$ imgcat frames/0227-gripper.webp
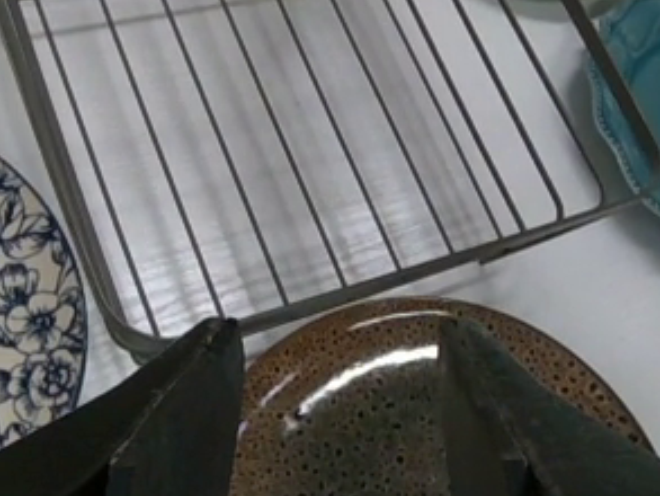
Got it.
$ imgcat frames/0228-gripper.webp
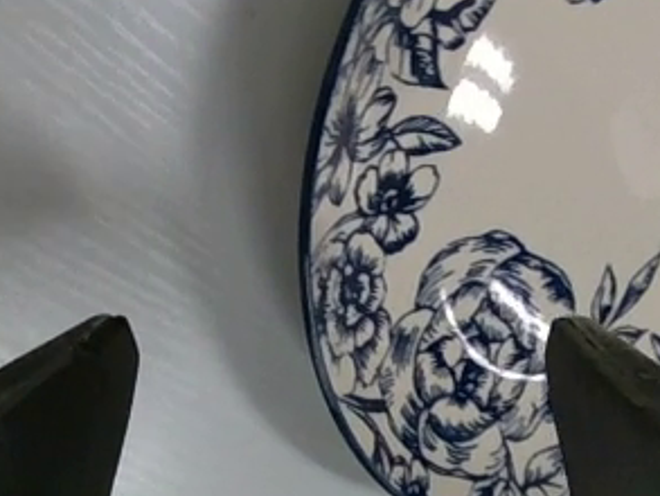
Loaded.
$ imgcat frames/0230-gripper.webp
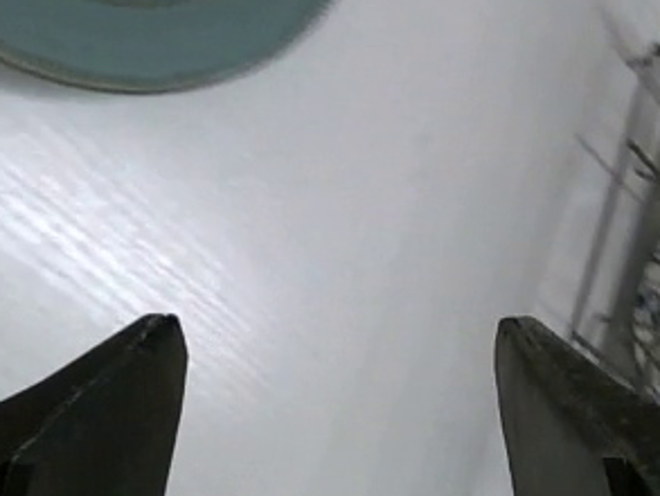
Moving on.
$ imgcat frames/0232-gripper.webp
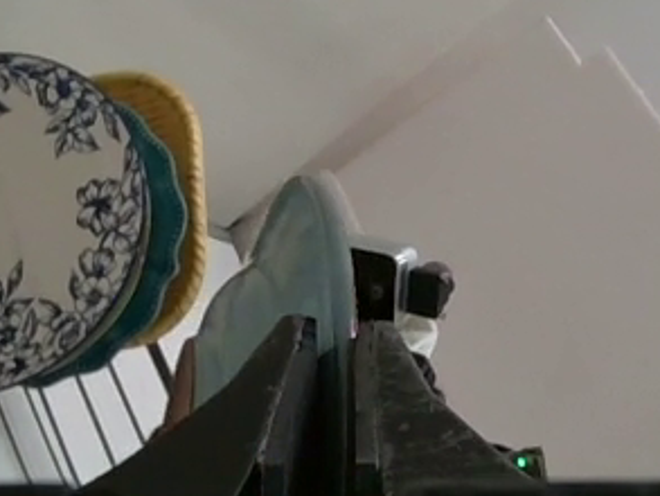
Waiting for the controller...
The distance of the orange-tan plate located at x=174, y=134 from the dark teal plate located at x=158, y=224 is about 78 mm.
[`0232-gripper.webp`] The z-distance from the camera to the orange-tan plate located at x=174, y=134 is 612 mm.
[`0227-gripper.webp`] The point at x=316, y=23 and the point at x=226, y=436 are 390 mm apart.
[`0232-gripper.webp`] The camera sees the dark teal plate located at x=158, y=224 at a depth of 566 mm.
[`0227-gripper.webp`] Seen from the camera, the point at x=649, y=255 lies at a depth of 495 mm.
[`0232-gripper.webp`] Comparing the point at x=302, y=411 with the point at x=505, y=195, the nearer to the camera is the point at x=302, y=411.
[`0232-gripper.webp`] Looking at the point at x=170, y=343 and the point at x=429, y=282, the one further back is the point at x=170, y=343.
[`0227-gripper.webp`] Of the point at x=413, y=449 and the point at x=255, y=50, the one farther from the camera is the point at x=255, y=50.
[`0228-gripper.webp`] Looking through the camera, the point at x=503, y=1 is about 185 mm away.
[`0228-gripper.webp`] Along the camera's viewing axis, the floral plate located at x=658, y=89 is 218 mm out.
